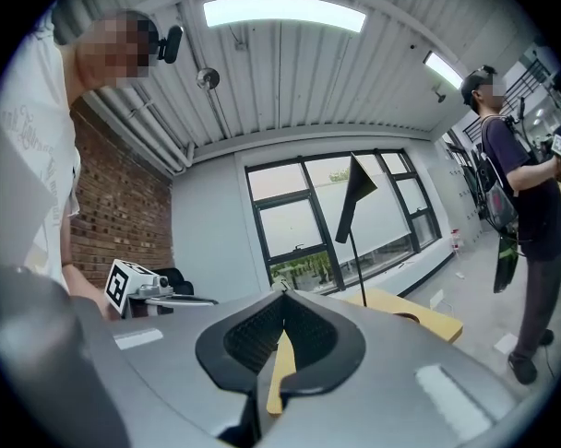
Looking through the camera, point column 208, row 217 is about 1.72m away.
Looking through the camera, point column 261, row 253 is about 1.67m away.
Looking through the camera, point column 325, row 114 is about 1.76m away.
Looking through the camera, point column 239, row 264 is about 1.60m away.
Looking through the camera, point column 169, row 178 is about 1.75m away.
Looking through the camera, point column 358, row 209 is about 2.09m away.
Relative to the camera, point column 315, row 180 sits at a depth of 2.20m.
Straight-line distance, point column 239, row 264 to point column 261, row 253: 0.29m.
